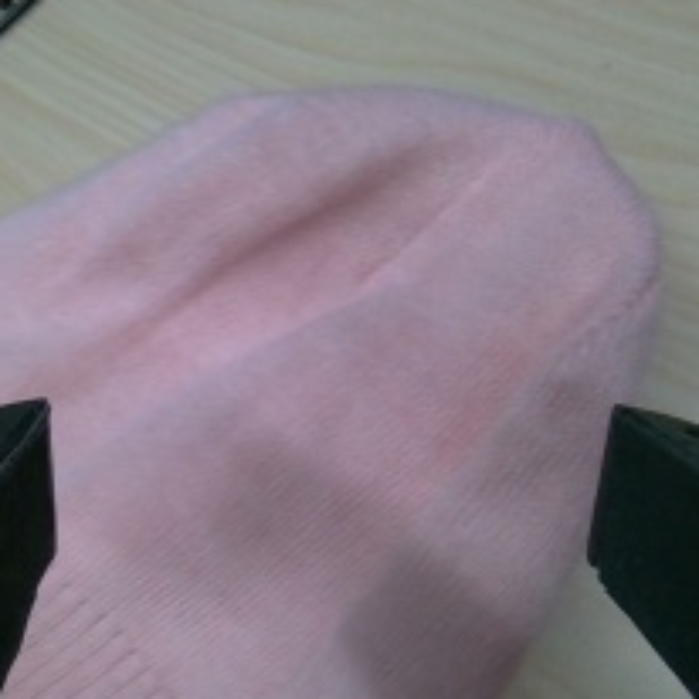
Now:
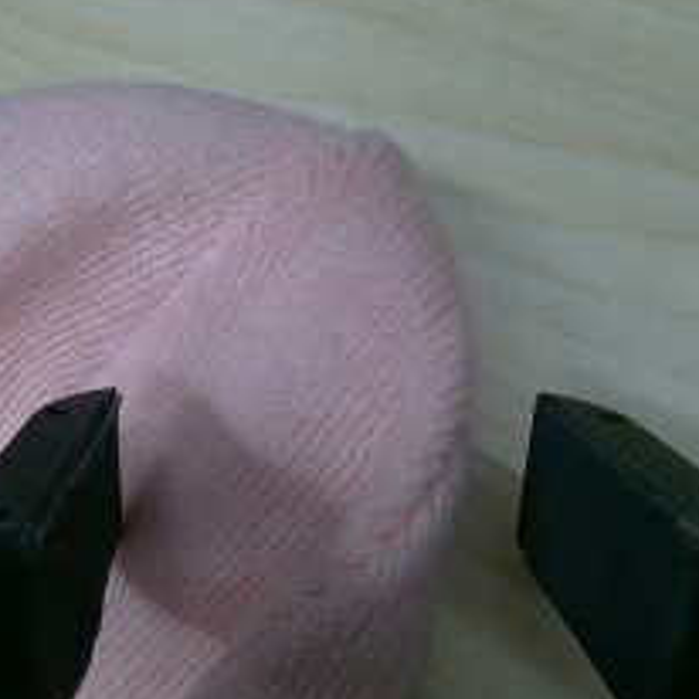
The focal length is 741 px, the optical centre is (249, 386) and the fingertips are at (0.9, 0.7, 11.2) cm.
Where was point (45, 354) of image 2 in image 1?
[349, 250]
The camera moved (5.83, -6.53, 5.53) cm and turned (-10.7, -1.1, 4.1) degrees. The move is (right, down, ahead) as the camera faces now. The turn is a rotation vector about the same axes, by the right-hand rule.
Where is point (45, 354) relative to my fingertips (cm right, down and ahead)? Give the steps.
In image 1: (349, 250)
Lens distortion: small
With the camera's turn undone = (349, 250) rotated by (10.7, 1.1, -4.1) degrees = (354, 92)
Disparity in x = 354 − 45 = 309 px
Pixels from centre = 354 − 249 = 105 px
Depth = (focal length × move right − pixels from centre × move ahead) ÷ disparity = (741 × 5.83 − 105 × 5.53) ÷ 309 = (4320.03 − 580.65) ÷ 309 = 3739.38 ÷ 309 = 12.1 cm
Right of the camera = (x − centre x) × depth ÷ focal length = (45 − 249) × 12.1 ÷ 741 = -3.3 cm
Down from the camera = (y − centre y) × depth ÷ focal length = (354 − 386) × 12.1 ÷ 741 = -0.5 cm
From the fingertips = (right, down, depth) − fingertips = (-3.3, -0.5, 12.1) − (0.9, 0.7, 11.2) = (-4.2, -1.2, 0.9) cm
Between the fingers? maybe
